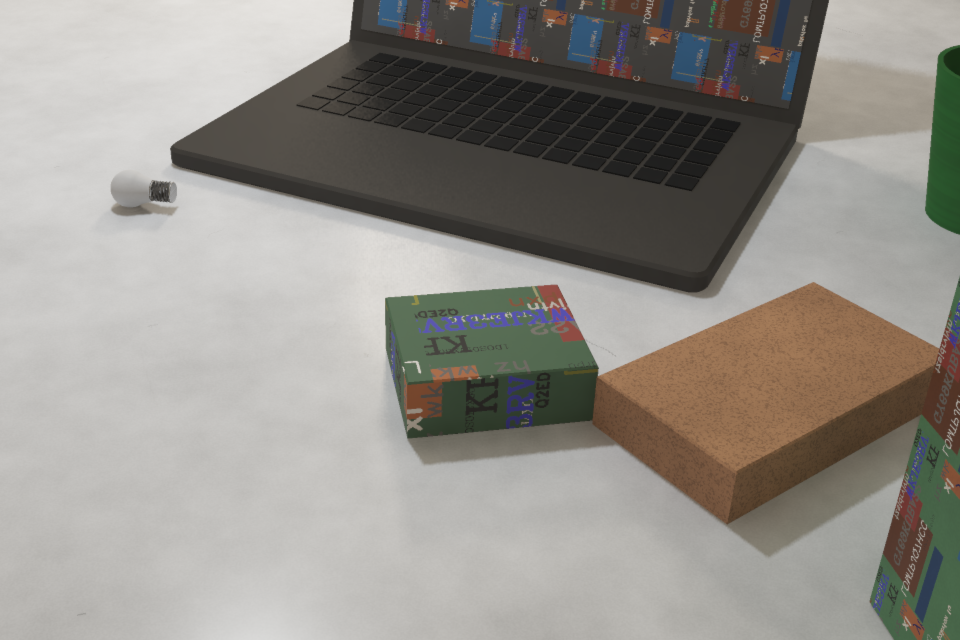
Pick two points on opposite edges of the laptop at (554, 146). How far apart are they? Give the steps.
Physical size ≈ 37.9 cm
Edges: (171, 146), (792, 146)
Apparent size = 792 − 171 = 621 px
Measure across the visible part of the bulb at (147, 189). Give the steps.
Physical size ≈ 3.6 cm
Edges: (110, 189), (176, 189)
Apparent size = 176 − 110 = 66 px
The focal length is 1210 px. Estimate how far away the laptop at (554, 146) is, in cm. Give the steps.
Depth = focal length × physical size ÷ apparent size = 1210 × 37.9 ÷ 621 = 73.8 cm
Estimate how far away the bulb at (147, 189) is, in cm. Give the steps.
Depth = focal length × physical size ÷ apparent size = 1210 × 3.6 ÷ 66 = 66.0 cm
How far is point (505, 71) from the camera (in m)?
0.840
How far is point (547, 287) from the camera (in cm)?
55.7
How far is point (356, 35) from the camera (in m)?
0.884
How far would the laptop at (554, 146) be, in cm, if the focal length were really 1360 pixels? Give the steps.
Depth = focal length × physical size ÷ apparent size = 1360 × 37.9 ÷ 621 = 83.0 cm
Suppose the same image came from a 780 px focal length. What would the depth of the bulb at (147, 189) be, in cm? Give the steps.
Depth = focal length × physical size ÷ apparent size = 780 × 3.6 ÷ 66 = 42.5 cm
